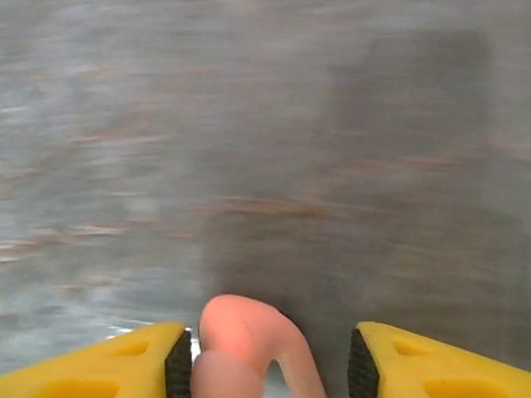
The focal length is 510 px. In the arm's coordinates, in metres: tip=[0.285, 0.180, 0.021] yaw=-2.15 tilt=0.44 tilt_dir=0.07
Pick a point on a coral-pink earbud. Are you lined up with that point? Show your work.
Coral-pink earbud: pixel (238, 348)
Going straight down, the gripper lands at: (272, 344)
Offset right in the image ≈ -0.006 m
Offset up in the image ≈ 0.000 m
Image right, in the arm's axes = (cos(yaw), sin(yaw)) = (cos(-2.15), sin(-2.15)) = (-0.547, -0.837)
Image up, in the arm's axes = (-sin(yaw), cos(yaw)) = (0.837, -0.547)
Move = offset right · image right + offset up · image up = -0.006 · (-0.547, -0.837) + 0.000 · (0.837, -0.547) = (0.003, 0.005) m
New position = tip + move = (0.285, 0.180) + (0.003, 0.005) = (0.288, 0.185) m
Length of the move = √(0.003² + 0.005²) = 0.006 m
Lined up (within 0.02 m)? 0.006 < 0.02, so yes
